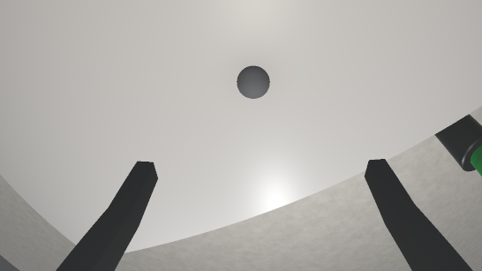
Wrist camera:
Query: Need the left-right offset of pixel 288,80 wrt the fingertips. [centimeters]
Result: right 4 centimeters
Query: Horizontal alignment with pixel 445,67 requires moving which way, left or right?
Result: right
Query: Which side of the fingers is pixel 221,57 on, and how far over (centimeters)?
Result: left 5 centimeters
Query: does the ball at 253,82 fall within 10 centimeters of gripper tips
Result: no
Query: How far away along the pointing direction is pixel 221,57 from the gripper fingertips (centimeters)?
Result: about 23 centimeters
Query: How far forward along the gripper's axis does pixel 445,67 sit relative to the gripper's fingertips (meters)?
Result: about 0.24 meters
